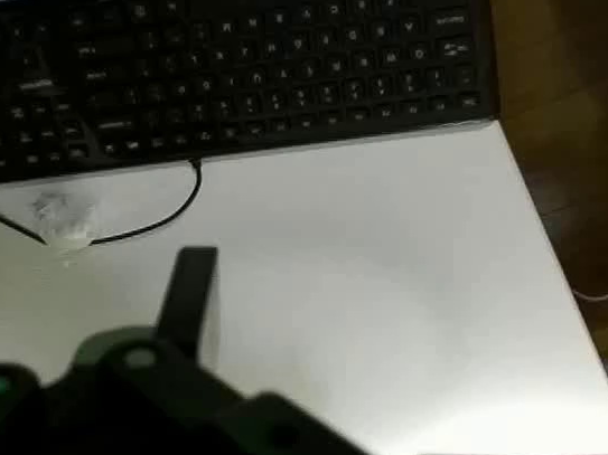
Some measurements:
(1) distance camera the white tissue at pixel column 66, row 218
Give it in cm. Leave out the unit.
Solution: 64.5
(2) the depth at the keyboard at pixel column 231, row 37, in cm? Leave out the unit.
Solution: 56.3
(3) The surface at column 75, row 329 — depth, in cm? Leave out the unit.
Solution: 73.3
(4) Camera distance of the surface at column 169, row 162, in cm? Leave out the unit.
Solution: 61.5
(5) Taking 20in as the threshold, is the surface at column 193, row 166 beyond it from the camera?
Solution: yes
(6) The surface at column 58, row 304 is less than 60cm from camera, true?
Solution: no
